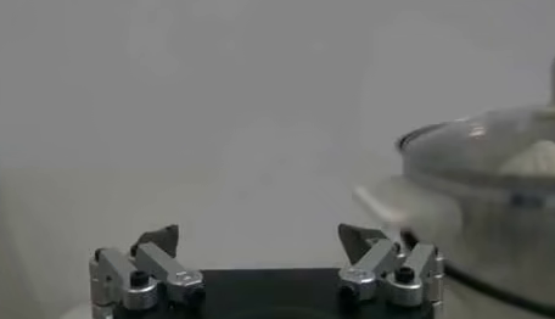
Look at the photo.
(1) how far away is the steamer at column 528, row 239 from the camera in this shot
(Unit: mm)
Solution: 217 mm.
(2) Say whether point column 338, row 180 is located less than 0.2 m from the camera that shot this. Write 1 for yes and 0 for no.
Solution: 0
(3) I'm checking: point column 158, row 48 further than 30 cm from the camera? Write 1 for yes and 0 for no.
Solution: 1
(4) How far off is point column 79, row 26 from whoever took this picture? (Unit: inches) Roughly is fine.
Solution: 21 in.
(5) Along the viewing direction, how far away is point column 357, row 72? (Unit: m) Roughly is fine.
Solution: 0.58 m.
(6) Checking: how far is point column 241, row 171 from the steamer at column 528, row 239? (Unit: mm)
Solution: 412 mm.
